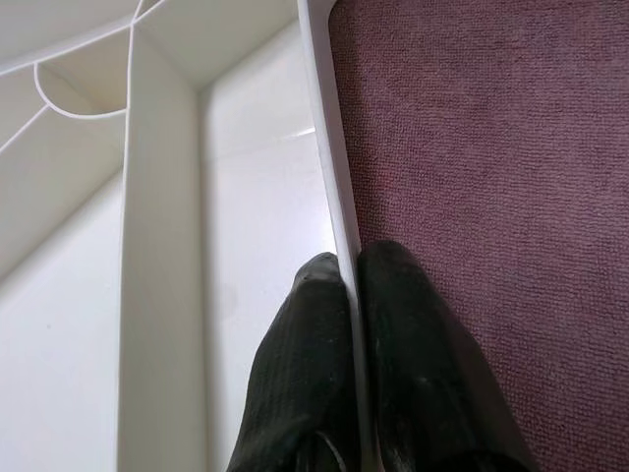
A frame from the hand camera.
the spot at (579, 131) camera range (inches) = 4.0
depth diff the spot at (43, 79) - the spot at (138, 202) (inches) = 1.1
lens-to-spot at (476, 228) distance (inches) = 4.1
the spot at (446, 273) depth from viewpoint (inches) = 4.1
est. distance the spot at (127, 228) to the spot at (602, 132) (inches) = 5.3
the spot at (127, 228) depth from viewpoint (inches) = 4.8
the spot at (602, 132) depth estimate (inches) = 4.0
